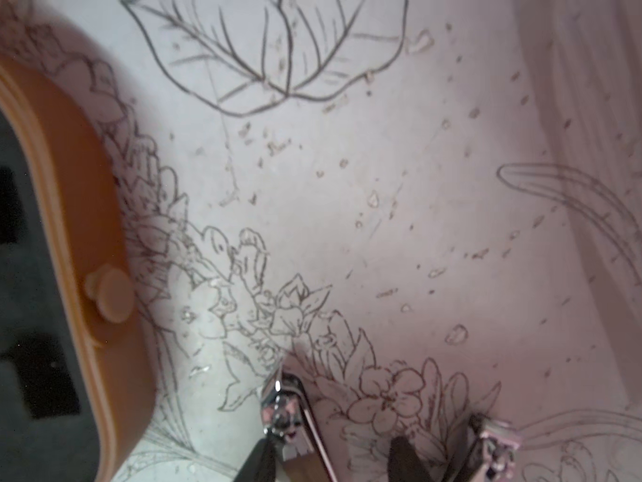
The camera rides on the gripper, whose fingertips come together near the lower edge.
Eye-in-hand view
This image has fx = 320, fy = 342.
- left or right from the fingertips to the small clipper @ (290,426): Left.
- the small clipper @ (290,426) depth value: 3 inches.
